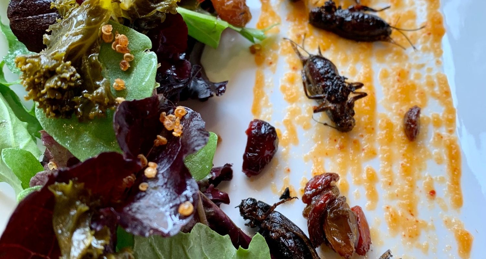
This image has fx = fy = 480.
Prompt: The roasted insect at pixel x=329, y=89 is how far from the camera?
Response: ~12.7 centimetres

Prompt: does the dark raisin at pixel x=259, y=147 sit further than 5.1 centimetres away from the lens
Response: yes

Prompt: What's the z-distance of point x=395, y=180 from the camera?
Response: ~12.2 centimetres

